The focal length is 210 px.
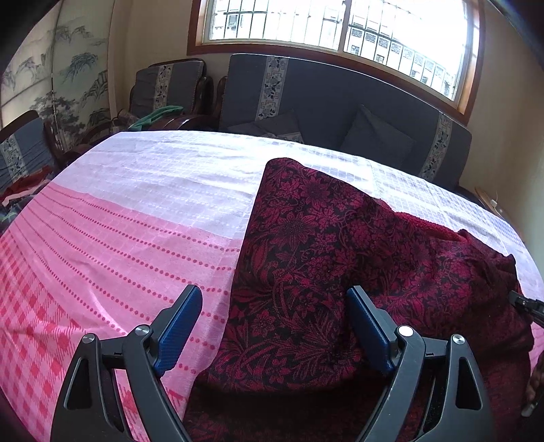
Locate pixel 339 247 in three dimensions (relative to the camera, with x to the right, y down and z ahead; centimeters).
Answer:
(4.1, 1.1, 12.6)

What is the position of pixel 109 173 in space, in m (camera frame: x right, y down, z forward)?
(-0.259, -0.089, 0.249)

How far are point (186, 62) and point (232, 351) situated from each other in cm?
145.5

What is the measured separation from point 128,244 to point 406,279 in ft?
0.77

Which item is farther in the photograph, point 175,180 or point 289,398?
point 175,180

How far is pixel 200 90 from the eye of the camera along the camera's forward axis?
3.275 feet

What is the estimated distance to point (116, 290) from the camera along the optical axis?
129mm

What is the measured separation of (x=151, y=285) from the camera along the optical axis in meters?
0.14

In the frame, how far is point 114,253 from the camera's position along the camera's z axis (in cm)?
15.3

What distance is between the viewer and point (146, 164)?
0.27m

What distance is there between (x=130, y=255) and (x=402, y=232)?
23.7 centimetres

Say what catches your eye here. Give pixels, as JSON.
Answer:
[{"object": "painted screen", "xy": [51, 74]}, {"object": "window", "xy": [340, 27]}]

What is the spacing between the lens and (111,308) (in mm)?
117

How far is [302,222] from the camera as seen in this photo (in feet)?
0.45

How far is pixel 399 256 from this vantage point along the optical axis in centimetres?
13.4

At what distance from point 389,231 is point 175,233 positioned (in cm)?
18.7

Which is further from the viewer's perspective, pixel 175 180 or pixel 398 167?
pixel 398 167

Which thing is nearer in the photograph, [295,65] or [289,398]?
[289,398]
